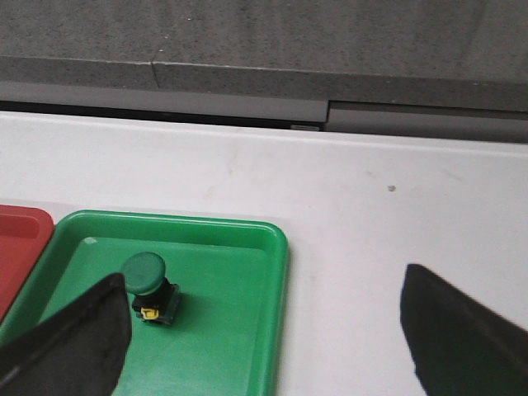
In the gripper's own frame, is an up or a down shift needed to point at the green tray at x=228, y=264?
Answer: It's down.
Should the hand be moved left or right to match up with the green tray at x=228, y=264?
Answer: That's left.
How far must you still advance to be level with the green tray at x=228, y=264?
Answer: The green tray at x=228, y=264: 0.27m.
